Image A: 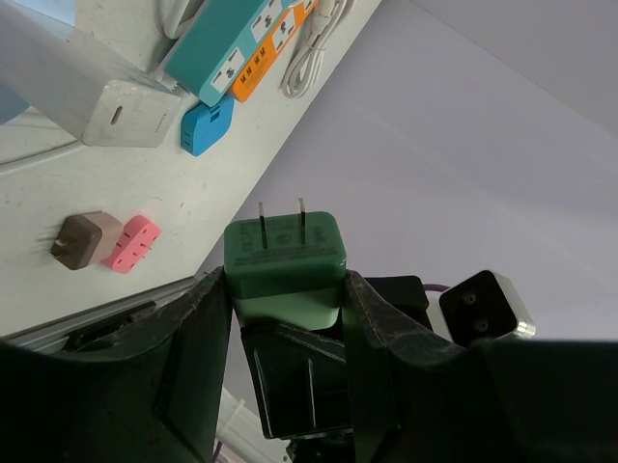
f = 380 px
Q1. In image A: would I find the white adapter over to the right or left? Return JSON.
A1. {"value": "left"}

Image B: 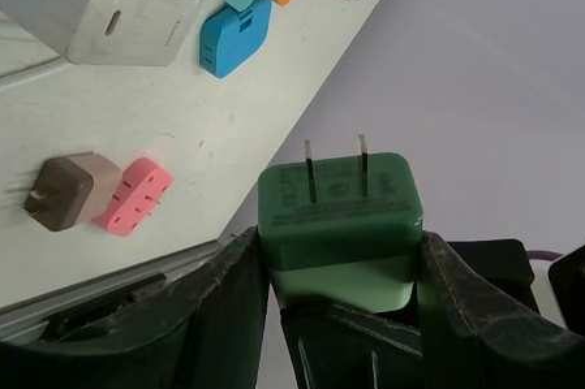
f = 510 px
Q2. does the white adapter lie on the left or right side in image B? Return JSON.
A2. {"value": "left"}

